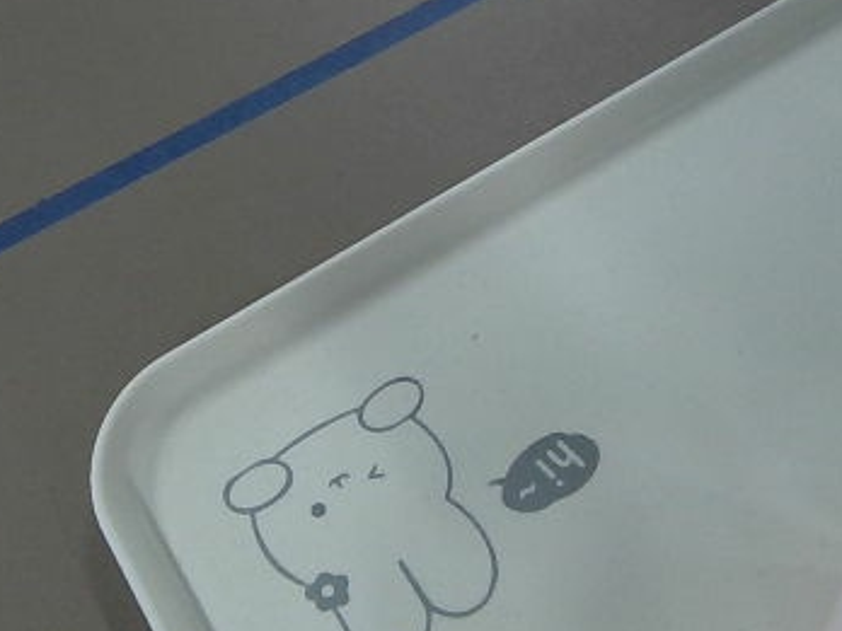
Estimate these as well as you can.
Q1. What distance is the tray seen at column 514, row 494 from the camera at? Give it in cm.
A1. 28.6

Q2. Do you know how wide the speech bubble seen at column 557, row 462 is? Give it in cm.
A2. 1.6

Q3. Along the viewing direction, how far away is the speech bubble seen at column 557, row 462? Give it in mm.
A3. 289

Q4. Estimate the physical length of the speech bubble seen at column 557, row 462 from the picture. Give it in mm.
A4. 27

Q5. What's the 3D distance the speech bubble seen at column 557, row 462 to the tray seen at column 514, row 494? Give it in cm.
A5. 1.4

